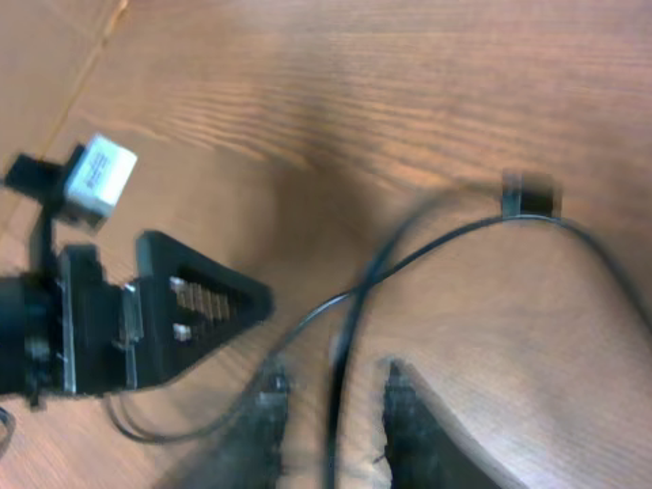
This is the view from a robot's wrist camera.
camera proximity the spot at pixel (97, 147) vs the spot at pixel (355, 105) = the spot at pixel (97, 147)
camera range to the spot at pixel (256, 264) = 37.2 centimeters
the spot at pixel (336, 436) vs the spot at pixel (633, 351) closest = the spot at pixel (633, 351)
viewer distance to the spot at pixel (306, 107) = 40.6 centimeters
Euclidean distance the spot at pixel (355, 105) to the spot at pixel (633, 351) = 26.7 centimeters
